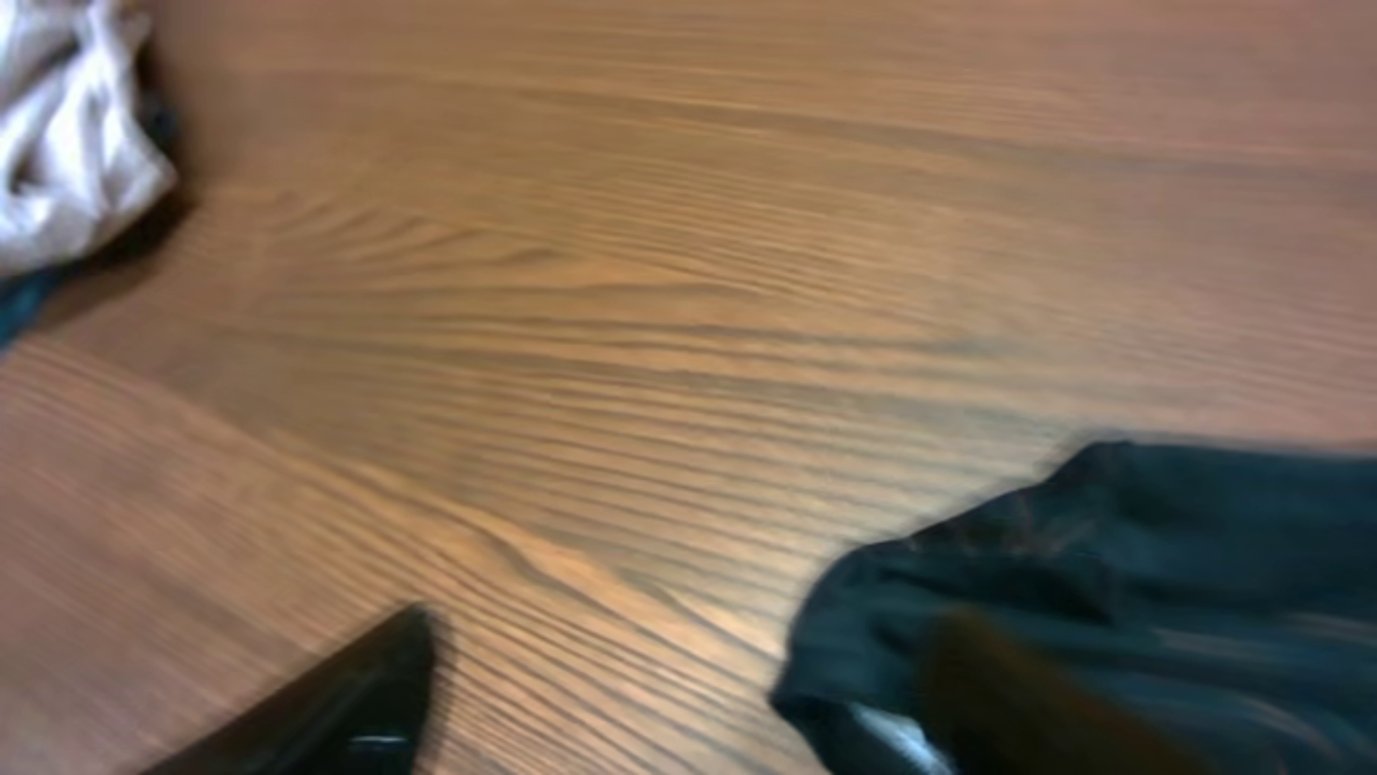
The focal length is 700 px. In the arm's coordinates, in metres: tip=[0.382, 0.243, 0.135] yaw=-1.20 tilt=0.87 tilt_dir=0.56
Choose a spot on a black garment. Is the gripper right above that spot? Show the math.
Black garment: pixel (1173, 569)
Where the gripper would land: (780, 672)
Gap right in the picture ~ 0.111 m
Gap up in the picture ~ 0.024 m
Picture right, in the arm's axes = (cos(yaw), sin(yaw)) = (cos(-1.20), sin(-1.20)) = (0.362, -0.932)
Picture up, in the arm's axes = (-sin(yaw), cos(yaw)) = (0.932, 0.362)
Move = gap right * picture right + gap up * picture up = 0.111 * (0.362, -0.932) + 0.024 * (0.932, 0.362) = (0.063, -0.095) m
New position = tip + move = (0.382, 0.243) + (0.063, -0.095) = (0.445, 0.148) m
Length of the move = sqrt(0.063**2 + (-0.095)**2) = 0.114 m
Lined up (within 0.02 m)? 0.114 >= 0.02, so no
